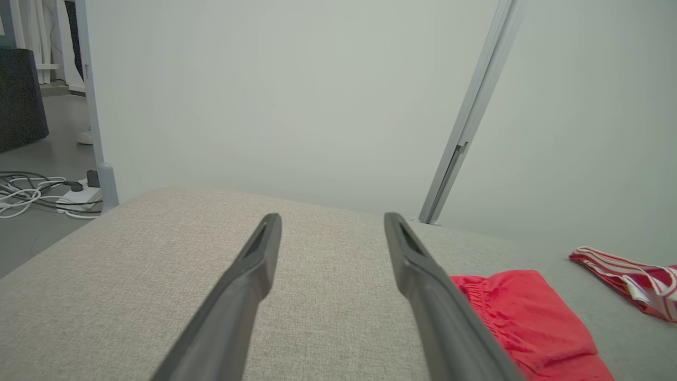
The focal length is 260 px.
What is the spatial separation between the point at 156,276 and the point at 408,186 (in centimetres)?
67.3

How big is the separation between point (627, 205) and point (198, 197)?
4.105ft

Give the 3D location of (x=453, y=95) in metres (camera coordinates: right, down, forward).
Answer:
(0.293, -0.281, 0.683)

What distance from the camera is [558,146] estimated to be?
29.37 inches

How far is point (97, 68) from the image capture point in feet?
2.06

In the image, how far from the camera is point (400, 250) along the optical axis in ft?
0.27

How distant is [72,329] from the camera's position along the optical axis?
193 millimetres

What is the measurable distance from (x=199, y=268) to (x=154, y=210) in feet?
0.55

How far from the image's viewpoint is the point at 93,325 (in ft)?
0.65

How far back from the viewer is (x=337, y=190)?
2.590ft

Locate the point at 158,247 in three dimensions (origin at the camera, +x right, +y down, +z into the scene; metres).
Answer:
(-0.216, 0.055, 0.297)

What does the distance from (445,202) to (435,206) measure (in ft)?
0.11

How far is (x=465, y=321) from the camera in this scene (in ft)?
0.20

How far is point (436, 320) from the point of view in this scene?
6.4cm

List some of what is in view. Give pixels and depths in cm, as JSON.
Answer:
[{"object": "red garment", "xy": [520, 323], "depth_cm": 23.8}]

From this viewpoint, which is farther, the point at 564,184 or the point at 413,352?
the point at 564,184

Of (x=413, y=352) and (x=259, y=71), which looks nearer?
(x=413, y=352)

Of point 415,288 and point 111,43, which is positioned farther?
point 111,43
